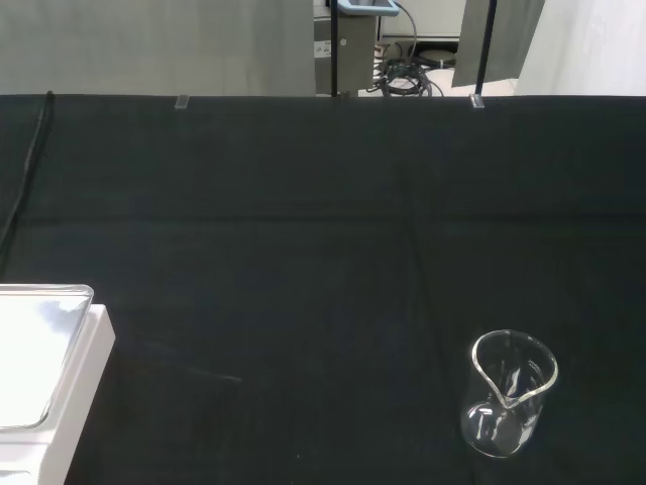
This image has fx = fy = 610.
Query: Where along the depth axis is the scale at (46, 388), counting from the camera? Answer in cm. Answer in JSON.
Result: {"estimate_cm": 53.7}
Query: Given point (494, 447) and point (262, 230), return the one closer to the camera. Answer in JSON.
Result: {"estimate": "point (494, 447)"}
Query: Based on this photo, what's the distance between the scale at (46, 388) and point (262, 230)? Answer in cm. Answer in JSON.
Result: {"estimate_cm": 33.6}
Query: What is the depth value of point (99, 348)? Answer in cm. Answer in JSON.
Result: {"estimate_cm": 61.8}
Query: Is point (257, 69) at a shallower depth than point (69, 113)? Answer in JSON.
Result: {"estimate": false}
